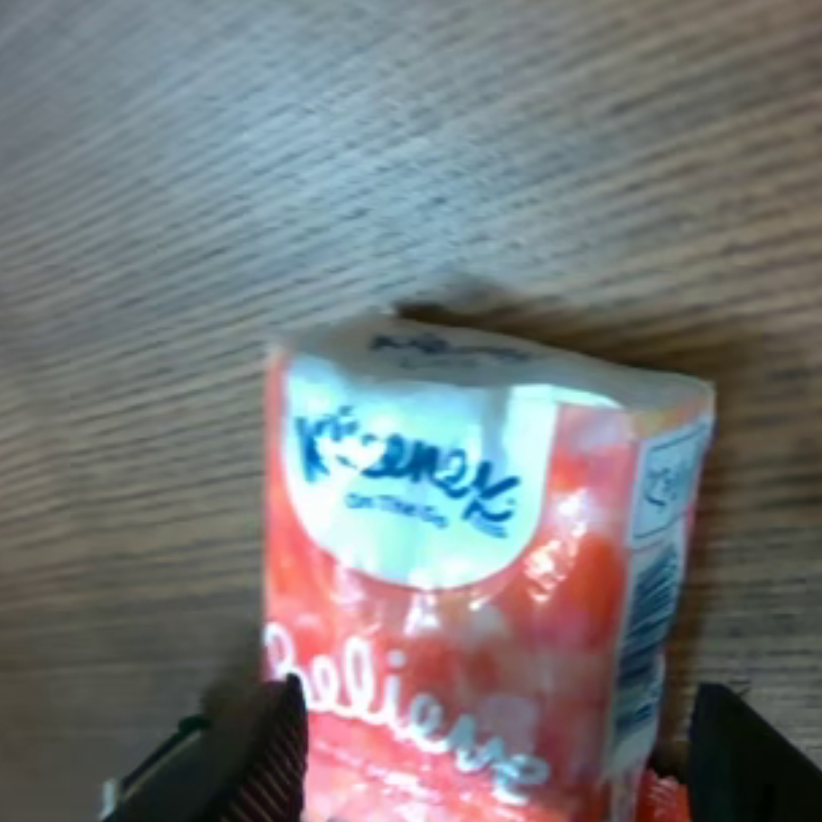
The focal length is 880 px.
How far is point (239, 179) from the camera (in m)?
0.141
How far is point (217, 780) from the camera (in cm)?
6.9
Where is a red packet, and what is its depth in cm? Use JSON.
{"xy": [488, 458], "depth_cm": 9.7}
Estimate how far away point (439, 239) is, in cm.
12.7
